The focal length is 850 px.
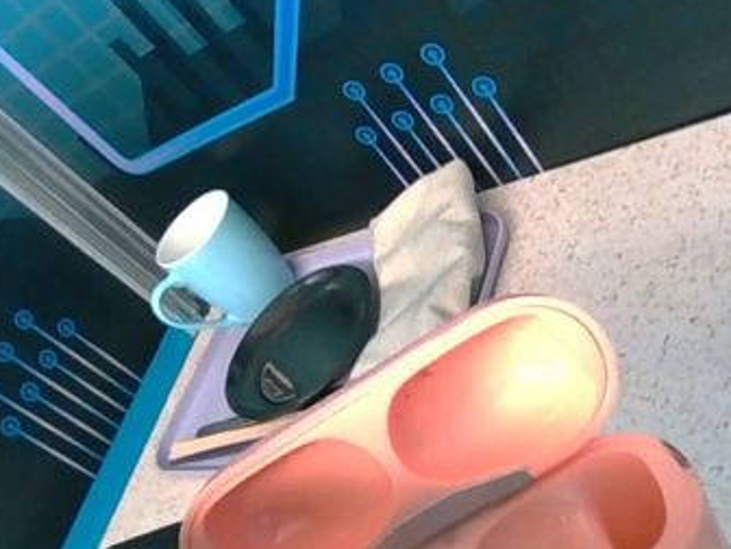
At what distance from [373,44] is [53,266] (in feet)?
1.331

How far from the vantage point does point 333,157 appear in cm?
71.4

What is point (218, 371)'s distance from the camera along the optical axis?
753mm

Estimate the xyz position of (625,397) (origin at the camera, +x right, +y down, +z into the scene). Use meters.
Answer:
(0.144, 0.068, 0.469)

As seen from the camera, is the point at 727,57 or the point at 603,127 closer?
the point at 727,57

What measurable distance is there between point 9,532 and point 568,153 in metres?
0.571

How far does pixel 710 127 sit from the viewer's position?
56.7cm

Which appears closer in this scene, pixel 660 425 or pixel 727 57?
pixel 660 425

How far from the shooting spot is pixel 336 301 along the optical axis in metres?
0.689

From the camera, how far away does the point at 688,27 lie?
535mm

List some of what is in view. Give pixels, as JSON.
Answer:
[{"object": "open case", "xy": [412, 434]}]

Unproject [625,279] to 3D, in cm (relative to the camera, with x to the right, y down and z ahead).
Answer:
(16.1, 0.4, 52.8)

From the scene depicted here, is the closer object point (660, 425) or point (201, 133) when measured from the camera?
point (660, 425)

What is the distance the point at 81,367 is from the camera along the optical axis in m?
0.828

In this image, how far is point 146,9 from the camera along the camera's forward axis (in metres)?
0.652

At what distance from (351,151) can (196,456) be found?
0.913ft

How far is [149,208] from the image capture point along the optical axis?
2.769 ft

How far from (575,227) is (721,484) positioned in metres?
0.231
